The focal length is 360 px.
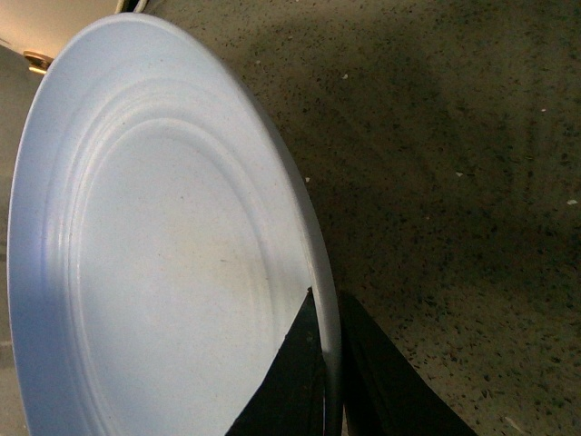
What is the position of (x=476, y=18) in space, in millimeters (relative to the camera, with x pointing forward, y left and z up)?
(174, -90, 99)

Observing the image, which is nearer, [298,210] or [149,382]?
[298,210]

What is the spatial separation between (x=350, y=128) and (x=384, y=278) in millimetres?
85

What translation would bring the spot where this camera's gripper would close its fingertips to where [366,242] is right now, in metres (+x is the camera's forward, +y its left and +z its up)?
(0.085, -0.031, 0.012)

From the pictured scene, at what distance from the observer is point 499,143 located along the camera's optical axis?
0.16 meters

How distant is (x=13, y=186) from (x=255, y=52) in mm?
173

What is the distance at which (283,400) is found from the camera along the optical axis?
63mm

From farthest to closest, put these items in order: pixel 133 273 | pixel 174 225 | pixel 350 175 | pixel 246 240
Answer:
pixel 350 175, pixel 133 273, pixel 174 225, pixel 246 240

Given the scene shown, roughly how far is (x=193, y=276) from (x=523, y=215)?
0.14 m

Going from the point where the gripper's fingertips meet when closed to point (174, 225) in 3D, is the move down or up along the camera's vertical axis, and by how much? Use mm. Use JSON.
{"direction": "up", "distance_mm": 21}

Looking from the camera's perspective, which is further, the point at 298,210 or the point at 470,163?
the point at 470,163

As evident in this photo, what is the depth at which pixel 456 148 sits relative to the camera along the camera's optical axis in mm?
168

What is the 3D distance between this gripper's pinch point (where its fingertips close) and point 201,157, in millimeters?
75

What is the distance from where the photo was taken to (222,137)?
130mm

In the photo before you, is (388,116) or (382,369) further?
(388,116)

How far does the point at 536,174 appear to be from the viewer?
0.486 feet

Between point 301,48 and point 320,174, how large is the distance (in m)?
0.09

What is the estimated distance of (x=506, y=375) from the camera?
0.14m

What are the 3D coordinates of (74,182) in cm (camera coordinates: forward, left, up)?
(19.7, 11.8, 2.2)

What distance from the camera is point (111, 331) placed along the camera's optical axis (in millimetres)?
185

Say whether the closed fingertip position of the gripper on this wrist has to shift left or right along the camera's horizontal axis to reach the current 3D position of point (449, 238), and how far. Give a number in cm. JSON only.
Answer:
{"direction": "right", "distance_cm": 6.4}

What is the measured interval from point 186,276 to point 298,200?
8.7 centimetres

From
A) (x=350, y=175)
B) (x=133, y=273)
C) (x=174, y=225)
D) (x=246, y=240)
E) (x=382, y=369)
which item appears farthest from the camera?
(x=350, y=175)

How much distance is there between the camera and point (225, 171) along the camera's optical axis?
133mm

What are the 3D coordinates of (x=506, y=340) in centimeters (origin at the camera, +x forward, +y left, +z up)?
(14.5, -8.7, -4.8)

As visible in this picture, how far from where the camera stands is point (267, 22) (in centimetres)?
25.4

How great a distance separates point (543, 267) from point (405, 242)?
5.6 centimetres
